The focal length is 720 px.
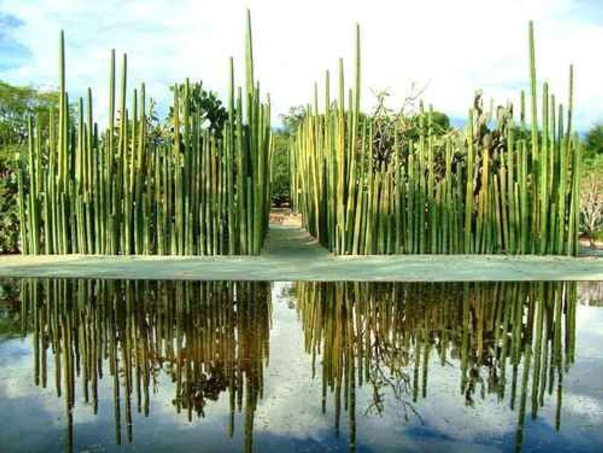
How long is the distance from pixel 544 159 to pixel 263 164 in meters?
3.87

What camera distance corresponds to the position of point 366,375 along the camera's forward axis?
407cm

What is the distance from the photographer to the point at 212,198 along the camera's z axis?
9594 millimetres

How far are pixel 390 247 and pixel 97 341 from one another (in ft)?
18.7

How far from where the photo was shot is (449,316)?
222 inches

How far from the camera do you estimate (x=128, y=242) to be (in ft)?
31.8

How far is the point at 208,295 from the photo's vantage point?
21.3 feet

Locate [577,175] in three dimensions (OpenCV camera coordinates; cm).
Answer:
(383, -71, 995)

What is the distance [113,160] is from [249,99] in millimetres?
2035

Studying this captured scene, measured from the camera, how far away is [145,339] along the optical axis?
15.8 feet

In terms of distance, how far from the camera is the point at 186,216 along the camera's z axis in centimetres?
955

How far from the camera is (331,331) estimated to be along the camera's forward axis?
5.13 m

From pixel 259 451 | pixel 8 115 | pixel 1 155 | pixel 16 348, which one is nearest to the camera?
pixel 259 451

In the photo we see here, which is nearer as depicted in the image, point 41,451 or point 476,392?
point 41,451

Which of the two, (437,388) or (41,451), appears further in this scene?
(437,388)

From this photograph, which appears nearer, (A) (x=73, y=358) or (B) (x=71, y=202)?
(A) (x=73, y=358)

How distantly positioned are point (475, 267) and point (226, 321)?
414 centimetres

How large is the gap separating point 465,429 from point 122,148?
24.5ft

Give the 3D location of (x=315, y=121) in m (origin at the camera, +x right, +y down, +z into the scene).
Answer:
(0.24, -1.76, 12.02)

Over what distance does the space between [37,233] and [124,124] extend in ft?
6.42

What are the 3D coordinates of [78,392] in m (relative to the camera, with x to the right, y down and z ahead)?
(-1.17, 0.87, 3.75)

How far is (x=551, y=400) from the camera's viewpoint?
3709 millimetres

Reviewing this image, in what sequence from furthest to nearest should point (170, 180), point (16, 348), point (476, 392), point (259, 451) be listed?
point (170, 180) > point (16, 348) > point (476, 392) > point (259, 451)
